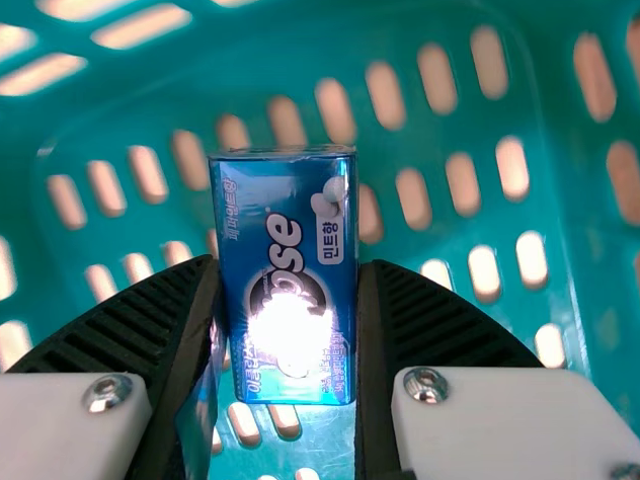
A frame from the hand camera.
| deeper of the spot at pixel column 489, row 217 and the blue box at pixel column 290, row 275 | The spot at pixel column 489, row 217 |
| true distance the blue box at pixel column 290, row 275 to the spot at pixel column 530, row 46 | 114 mm |
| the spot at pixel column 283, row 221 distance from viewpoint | 105 mm |
